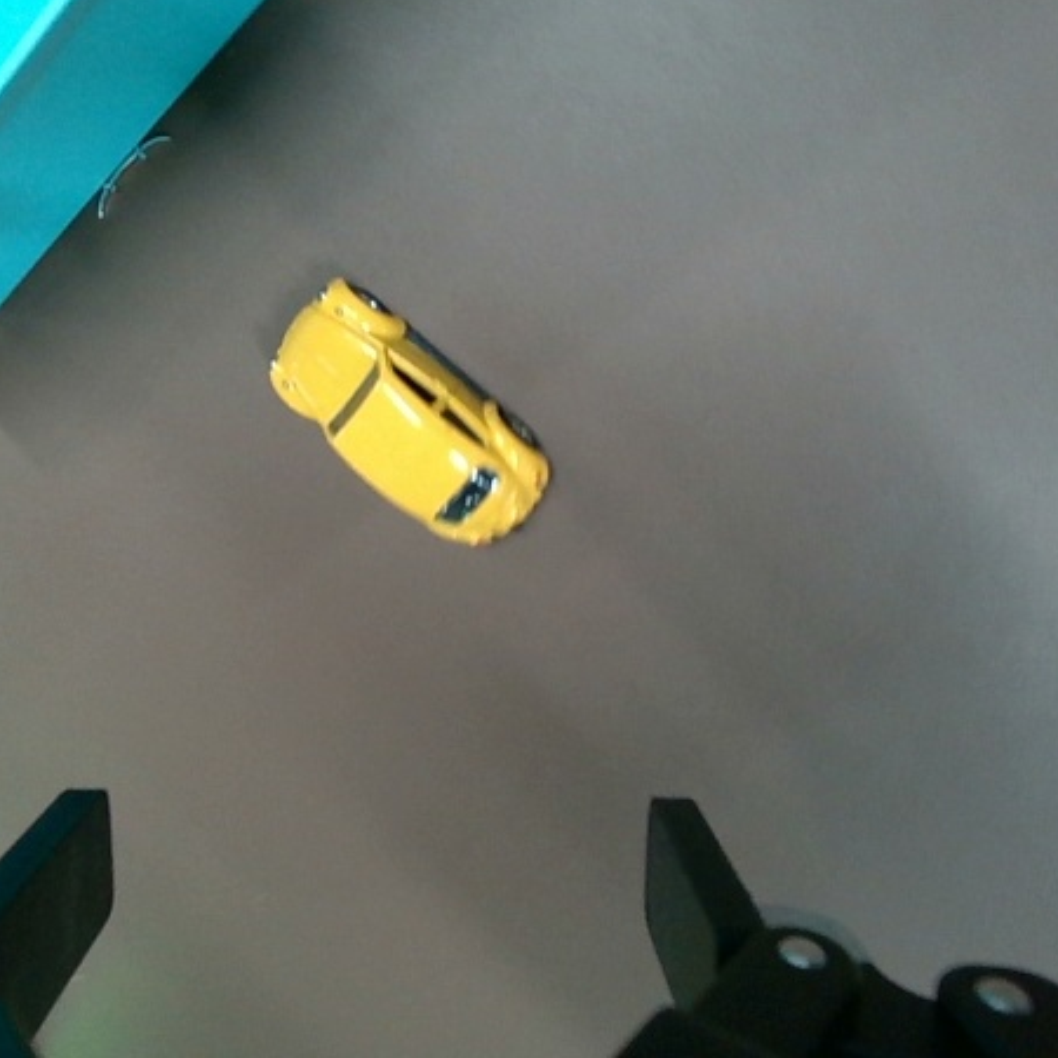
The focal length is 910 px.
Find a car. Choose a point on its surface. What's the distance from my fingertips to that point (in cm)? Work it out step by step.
Where the fingertips would meet: at (380, 848), depth ≈ 16.4 cm
Car: at (412, 410), depth ≈ 30.1 cm
Ahead = object depth - fingertip depth = 30.1 - 16.4 = 13.7 cm
Right of the fingertips ≈ 0.2 cm
Down from the fingertips ≈ -9.3 cm
Total distance = sqrt(ahead^2 + right^2 + down^2) = sqrt(13.7^2 + 0.2^2 + (-9.3)^2) = 16.6 cm
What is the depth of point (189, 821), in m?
0.422
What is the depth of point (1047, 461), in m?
0.286
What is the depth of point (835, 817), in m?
0.343
